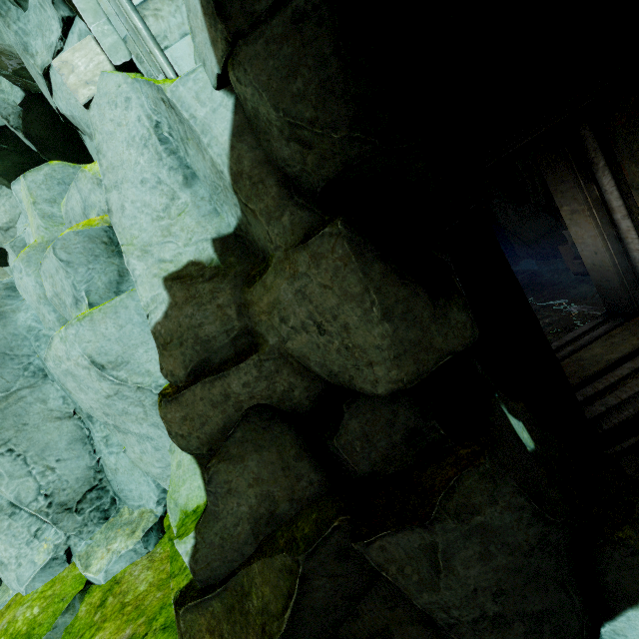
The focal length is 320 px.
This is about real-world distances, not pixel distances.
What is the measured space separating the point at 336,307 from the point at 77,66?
3.45 m

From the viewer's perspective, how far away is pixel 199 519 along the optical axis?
3.23 m

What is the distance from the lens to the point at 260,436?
3.07 metres

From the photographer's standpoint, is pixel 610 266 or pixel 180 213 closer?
pixel 180 213

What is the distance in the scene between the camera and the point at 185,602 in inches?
120

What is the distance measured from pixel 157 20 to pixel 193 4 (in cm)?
90

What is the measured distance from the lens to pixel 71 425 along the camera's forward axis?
5633mm

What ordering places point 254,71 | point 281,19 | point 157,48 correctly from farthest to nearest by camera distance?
point 157,48, point 254,71, point 281,19

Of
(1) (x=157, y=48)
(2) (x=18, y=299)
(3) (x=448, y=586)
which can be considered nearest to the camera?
(3) (x=448, y=586)

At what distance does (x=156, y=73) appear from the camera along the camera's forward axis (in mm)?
3014

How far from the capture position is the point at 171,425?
10.6ft

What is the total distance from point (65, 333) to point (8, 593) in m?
5.29

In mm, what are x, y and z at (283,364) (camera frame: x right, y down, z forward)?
(-349, 435, 3062)

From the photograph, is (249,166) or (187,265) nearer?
(249,166)

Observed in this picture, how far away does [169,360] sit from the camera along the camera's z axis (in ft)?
10.6

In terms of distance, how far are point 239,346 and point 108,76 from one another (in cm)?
291

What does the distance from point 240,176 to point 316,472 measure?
8.98 feet

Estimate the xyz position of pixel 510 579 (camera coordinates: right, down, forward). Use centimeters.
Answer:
(151, 205, 252)

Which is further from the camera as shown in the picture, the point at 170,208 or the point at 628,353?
the point at 628,353

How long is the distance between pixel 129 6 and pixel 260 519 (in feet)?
15.5

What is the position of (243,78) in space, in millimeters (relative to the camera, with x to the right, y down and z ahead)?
(-540, -1705, 2260)

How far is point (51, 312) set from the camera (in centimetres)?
546

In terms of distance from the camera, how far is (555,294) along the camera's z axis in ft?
24.1
